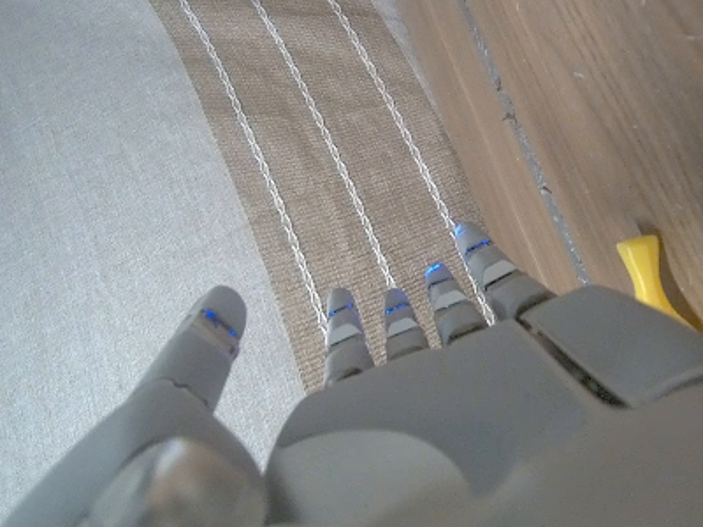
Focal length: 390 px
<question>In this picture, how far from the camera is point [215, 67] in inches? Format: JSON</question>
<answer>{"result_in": 25.5}</answer>
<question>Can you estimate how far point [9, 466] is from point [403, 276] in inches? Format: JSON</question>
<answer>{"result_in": 22.2}</answer>
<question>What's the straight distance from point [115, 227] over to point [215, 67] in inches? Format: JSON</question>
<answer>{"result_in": 10.7}</answer>
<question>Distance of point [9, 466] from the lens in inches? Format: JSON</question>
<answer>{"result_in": 22.8}</answer>
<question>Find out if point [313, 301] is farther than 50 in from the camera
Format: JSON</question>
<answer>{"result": false}</answer>
